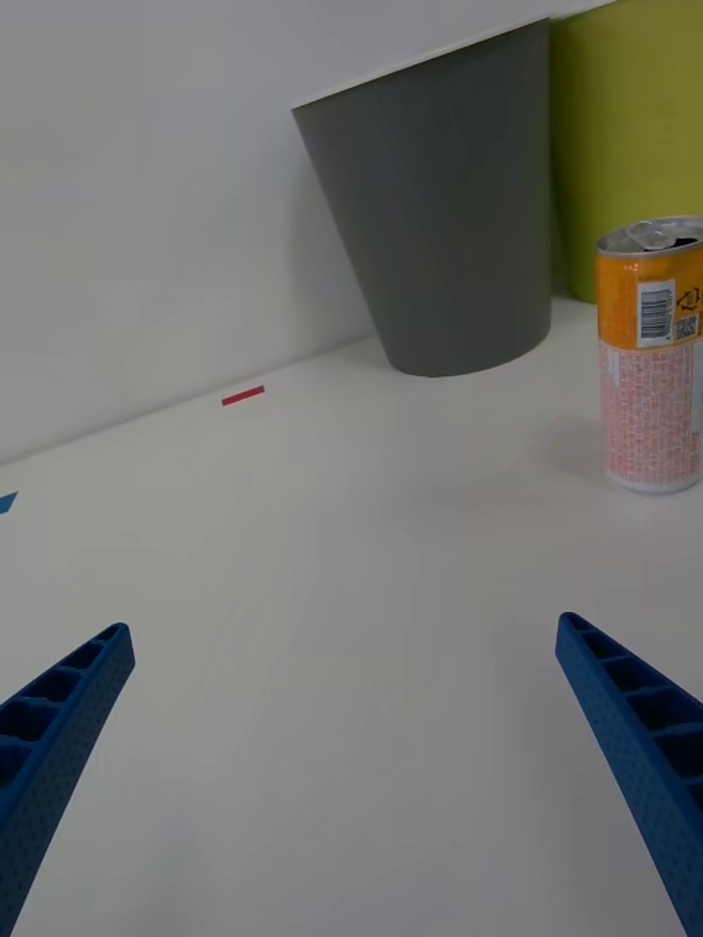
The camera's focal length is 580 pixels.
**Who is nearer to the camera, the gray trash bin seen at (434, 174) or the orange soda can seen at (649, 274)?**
Closer: the orange soda can

